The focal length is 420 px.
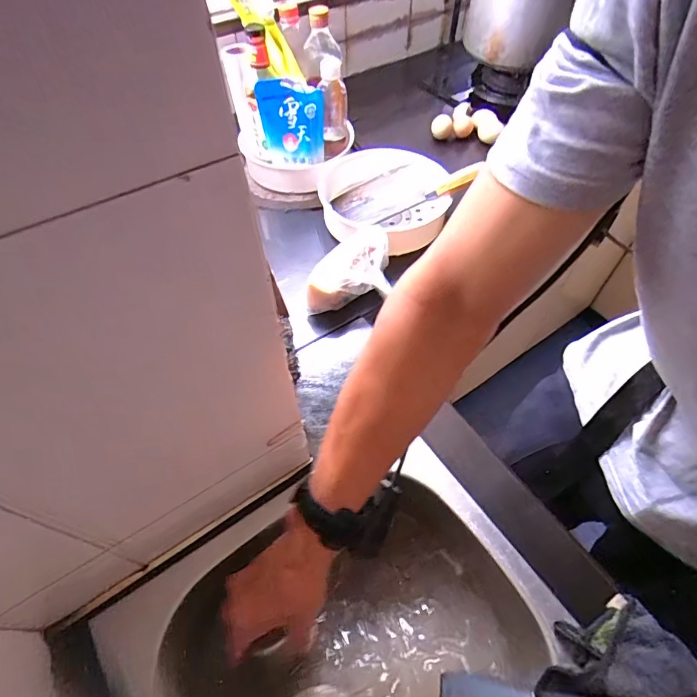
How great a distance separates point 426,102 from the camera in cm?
119.3

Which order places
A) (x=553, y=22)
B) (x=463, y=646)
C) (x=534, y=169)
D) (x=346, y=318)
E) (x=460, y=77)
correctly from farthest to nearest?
(x=460, y=77), (x=553, y=22), (x=346, y=318), (x=463, y=646), (x=534, y=169)

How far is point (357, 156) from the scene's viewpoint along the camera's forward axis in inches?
29.44

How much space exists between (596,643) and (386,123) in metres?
1.198

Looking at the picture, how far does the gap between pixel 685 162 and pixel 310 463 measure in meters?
0.426

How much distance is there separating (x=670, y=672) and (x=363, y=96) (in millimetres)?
1215

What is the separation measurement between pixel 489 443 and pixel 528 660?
0.245 m

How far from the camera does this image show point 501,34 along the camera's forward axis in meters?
0.863

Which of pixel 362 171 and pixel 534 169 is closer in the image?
pixel 534 169

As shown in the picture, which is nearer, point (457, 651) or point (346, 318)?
point (457, 651)

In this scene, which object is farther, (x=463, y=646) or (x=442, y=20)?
(x=442, y=20)

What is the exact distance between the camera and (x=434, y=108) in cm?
121.1

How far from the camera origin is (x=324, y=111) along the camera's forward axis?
0.713m

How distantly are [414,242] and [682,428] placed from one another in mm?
440

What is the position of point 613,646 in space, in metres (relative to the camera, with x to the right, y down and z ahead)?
(0.228, 0.257, 0.365)

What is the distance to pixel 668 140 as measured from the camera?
0.609ft

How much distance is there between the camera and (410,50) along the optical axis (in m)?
1.126

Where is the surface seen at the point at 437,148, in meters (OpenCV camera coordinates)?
(0.190, -0.428, 0.907)

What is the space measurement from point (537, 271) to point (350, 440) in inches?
7.00

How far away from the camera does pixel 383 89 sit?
3.717 ft

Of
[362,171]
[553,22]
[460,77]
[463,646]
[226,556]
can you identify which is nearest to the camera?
[226,556]

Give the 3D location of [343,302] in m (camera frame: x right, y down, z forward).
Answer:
(-0.007, -0.067, 0.615)

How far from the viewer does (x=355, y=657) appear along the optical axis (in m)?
0.477
